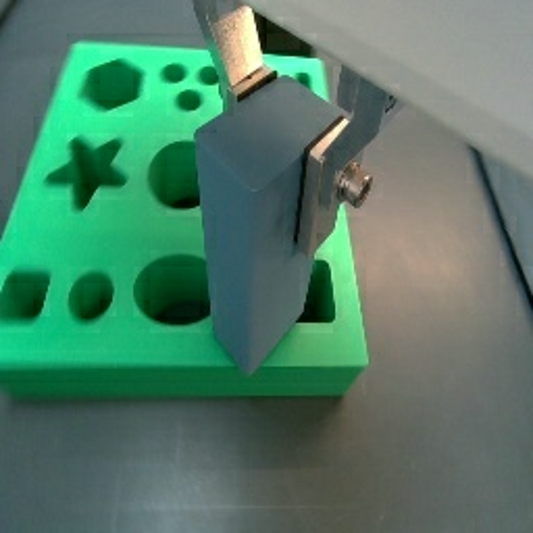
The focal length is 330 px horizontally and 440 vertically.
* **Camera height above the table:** 9.1 in
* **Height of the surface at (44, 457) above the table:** 0.0 in
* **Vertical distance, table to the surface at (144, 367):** 1.9 in
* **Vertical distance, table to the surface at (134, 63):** 1.9 in
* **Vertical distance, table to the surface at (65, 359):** 1.9 in
